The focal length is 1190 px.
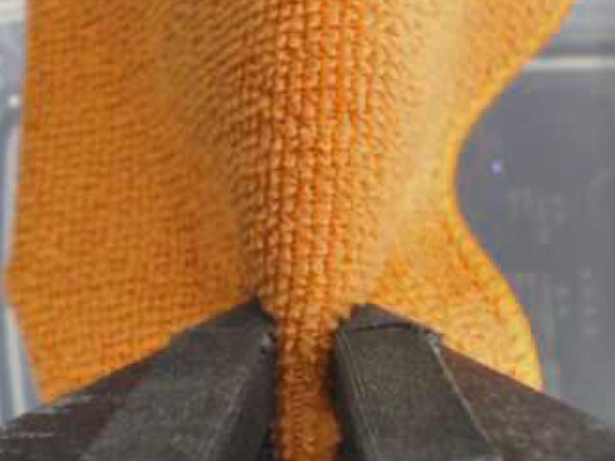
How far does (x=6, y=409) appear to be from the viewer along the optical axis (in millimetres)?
303

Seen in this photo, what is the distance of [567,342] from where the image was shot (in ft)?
0.96

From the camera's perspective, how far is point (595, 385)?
0.961ft

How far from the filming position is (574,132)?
0.969ft

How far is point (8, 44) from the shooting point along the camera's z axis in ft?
0.91

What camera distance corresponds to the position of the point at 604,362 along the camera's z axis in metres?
0.29

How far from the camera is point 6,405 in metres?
0.30

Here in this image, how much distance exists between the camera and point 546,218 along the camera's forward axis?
0.969 ft
